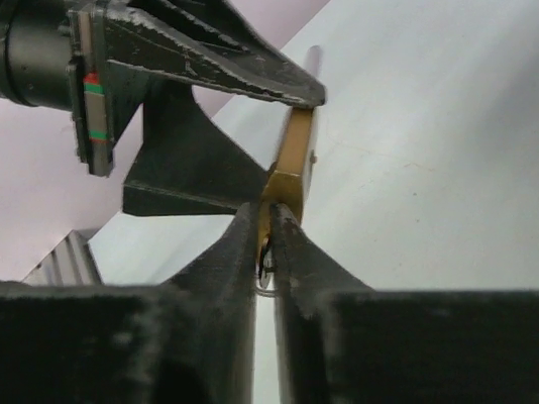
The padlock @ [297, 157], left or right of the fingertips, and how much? For the fingers to line up with the padlock @ [297, 157], the hand should shift 0.4in to the right.
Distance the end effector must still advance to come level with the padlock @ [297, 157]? The padlock @ [297, 157] lies ahead of the gripper tips, along the gripper axis, by 0.5in.
